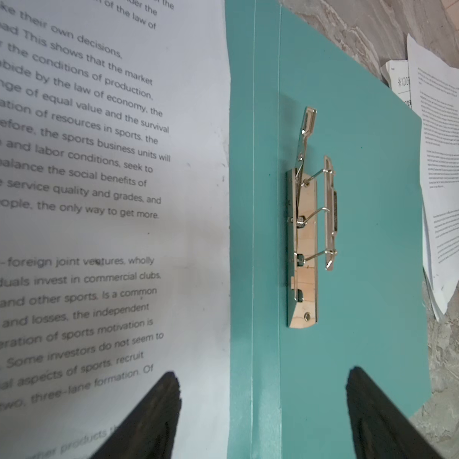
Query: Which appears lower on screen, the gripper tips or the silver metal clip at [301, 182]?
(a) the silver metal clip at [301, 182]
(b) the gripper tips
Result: b
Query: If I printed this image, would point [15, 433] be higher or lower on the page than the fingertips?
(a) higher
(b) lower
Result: b
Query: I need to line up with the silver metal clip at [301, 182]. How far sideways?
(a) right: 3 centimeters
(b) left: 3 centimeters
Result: a
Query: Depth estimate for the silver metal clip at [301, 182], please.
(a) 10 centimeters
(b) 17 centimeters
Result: b
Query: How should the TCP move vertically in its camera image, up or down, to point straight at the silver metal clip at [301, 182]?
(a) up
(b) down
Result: a
